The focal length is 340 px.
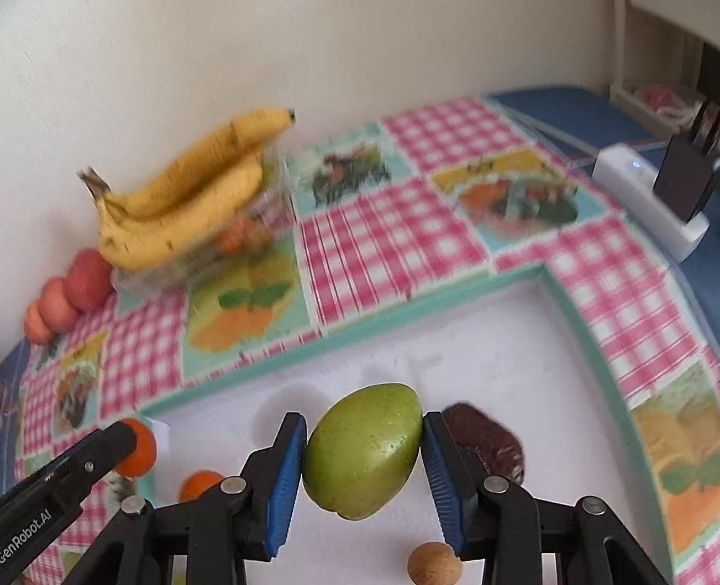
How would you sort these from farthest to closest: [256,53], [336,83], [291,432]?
[336,83] > [256,53] > [291,432]

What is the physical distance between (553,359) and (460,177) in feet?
0.590

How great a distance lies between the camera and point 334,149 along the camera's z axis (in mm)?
359

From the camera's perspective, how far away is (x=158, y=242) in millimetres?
244

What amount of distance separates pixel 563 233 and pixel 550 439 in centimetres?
14.4

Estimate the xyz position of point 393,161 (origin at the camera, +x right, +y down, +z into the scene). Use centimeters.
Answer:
(3.3, -13.1, 31.9)

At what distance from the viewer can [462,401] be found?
0.173 metres

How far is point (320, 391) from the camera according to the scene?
0.654 ft

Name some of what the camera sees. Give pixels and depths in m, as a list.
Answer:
- small round tan fruit (435, 565): 0.113 m
- smooth green pear-shaped mango (363, 451): 0.091 m
- dark brown wrinkled fruit (489, 447): 0.132 m

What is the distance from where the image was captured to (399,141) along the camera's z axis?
336mm

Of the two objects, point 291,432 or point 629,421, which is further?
point 629,421

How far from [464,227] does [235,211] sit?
17.9 cm

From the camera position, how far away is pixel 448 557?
11.5cm

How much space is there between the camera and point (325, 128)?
0.369 metres

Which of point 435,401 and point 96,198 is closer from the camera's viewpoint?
point 435,401

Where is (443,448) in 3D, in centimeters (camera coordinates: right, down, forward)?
(2.4, 4.4, 8.8)

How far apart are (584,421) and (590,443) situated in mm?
13

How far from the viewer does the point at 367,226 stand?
26.9cm
